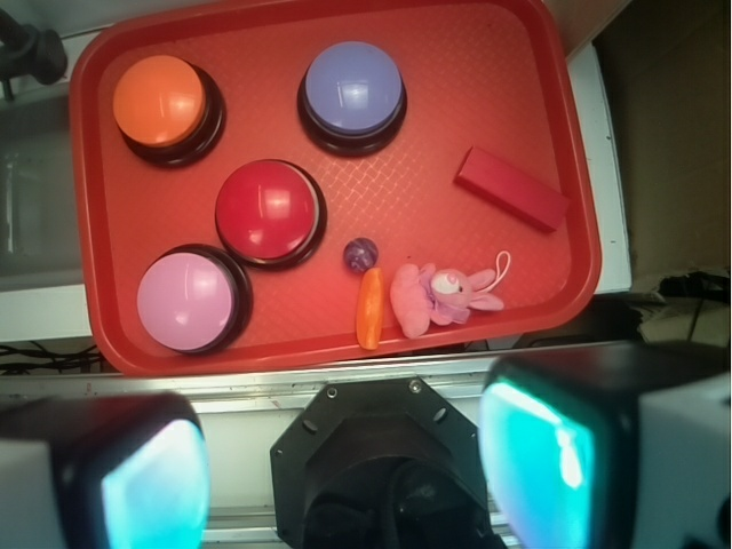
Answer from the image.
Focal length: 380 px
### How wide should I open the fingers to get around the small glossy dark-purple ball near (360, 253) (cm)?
2.5 centimeters

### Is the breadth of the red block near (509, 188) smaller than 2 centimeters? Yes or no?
no

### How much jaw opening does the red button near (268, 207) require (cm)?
7.5 centimeters

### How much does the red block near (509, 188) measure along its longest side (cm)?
9.2 centimeters

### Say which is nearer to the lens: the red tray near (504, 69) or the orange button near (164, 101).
the orange button

